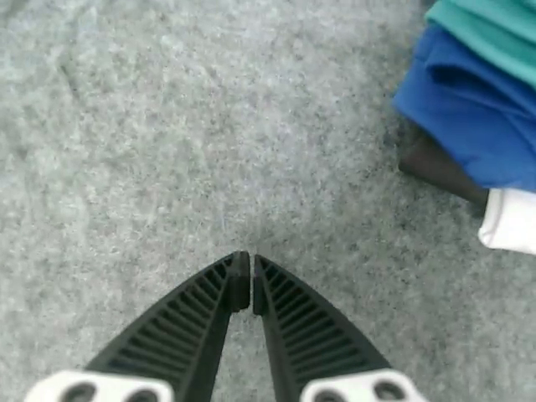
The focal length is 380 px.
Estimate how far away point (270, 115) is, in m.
0.143
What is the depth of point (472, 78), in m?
0.103
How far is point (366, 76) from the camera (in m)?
0.146
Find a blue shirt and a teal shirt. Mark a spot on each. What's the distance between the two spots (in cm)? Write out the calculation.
Blue shirt: at (470, 105), depth ≈ 10.8 cm
Teal shirt: at (496, 28), depth ≈ 9.0 cm
Gap in the image plane ≈ 1.4 cm
Depth gap = 10.8 − 9.0 = 1.8 cm
Distance = √(gap in the image plane² + depth gap²) = √(1.4² + 1.8²) = 2.3 cm
